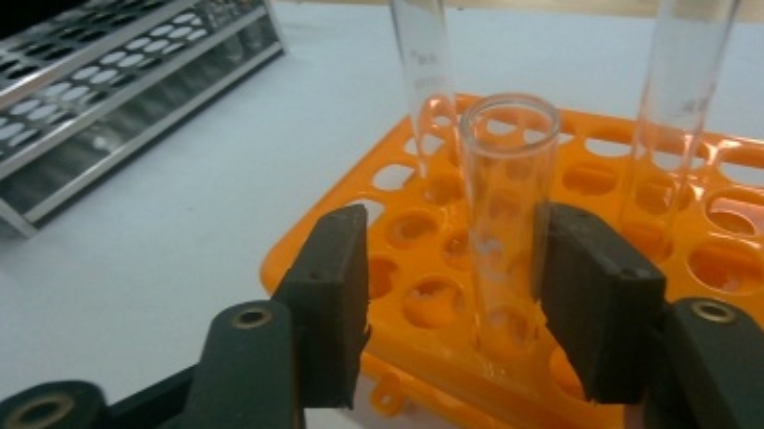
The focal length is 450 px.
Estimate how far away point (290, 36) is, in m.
0.42
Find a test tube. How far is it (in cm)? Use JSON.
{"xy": [427, 59], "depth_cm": 13.6}
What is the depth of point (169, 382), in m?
0.07
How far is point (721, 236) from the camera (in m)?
0.13
